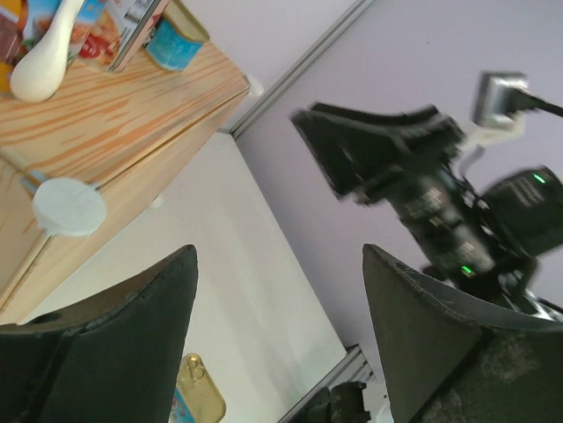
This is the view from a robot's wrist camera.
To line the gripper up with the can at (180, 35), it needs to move 102 mm to the left.
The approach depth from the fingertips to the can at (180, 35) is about 282 mm.
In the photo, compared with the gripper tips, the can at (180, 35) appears higher.
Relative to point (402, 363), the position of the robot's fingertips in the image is higher.
